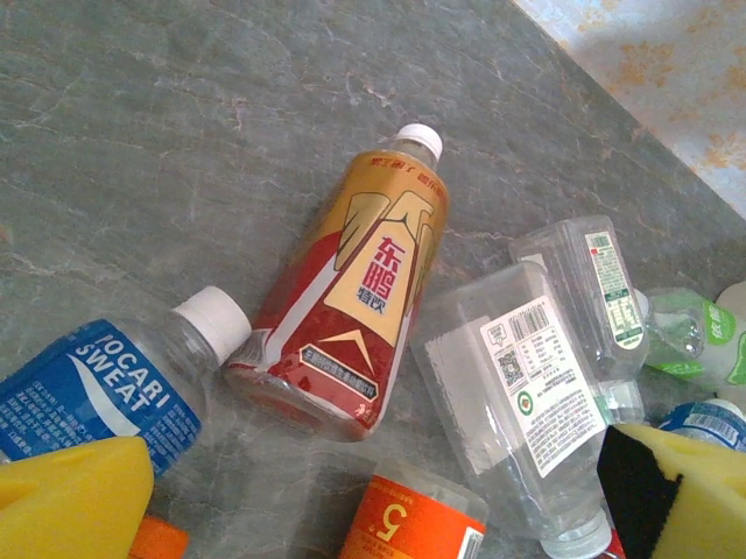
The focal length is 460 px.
### In pixel coordinates where y counts downward from the top row, which of the orange-label bottle seen at x=414, y=518 or the red-and-gold bottle seen at x=350, y=303 has the smaller y value?
The red-and-gold bottle.

### Starting above the orange-label bottle seen at x=414, y=518, does the gripper need to move right in the image to reach the blue-label bottle seen at x=99, y=384?
No.

### Reading the scene left to right like a line of text, which comes first, the blue-label bottle seen at x=99, y=384 or the red-and-gold bottle seen at x=350, y=303?
The blue-label bottle.

